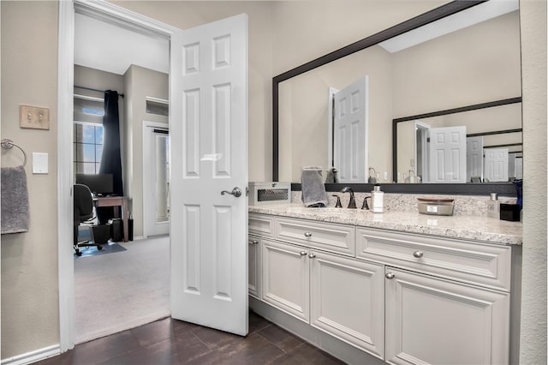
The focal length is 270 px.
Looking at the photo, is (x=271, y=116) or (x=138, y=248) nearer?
(x=271, y=116)

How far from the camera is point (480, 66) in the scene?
1.57 metres

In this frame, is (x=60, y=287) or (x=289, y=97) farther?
(x=289, y=97)

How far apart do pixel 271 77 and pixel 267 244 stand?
5.86ft

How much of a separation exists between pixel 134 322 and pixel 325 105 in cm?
235

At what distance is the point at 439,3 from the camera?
5.54ft

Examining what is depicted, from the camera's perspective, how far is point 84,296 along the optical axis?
250cm

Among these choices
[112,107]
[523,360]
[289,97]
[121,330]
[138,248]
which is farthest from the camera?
[112,107]

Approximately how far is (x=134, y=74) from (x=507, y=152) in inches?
216

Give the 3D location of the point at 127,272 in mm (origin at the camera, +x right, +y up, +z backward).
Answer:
(-1730, -1054, -3162)

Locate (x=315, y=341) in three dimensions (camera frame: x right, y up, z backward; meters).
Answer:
(0.27, -1.04, -1.75)

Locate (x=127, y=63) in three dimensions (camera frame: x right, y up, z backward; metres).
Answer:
(-2.65, 2.14, -4.85)

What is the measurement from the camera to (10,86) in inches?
61.2

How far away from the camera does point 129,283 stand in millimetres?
2820

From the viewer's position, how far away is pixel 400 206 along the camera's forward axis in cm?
188

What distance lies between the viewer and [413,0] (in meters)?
1.82

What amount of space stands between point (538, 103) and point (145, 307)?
106 inches

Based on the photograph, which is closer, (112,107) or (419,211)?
(419,211)

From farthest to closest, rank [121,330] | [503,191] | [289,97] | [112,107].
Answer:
[112,107], [289,97], [121,330], [503,191]

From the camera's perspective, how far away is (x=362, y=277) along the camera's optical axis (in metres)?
1.46

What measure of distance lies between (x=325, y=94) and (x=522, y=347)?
7.04 ft

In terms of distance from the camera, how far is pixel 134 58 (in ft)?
15.2

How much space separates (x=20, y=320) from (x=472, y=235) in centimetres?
243
